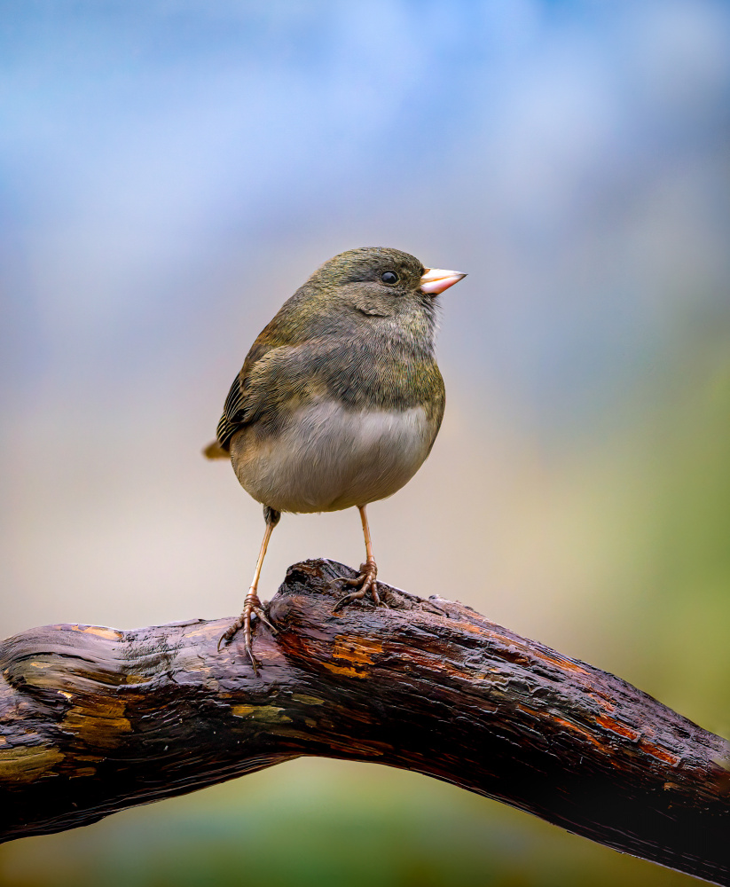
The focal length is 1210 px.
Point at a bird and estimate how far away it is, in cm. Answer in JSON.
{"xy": [338, 399], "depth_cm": 30.6}
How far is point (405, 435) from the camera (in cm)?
30.9
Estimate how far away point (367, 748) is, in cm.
29.4
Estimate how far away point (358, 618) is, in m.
0.302
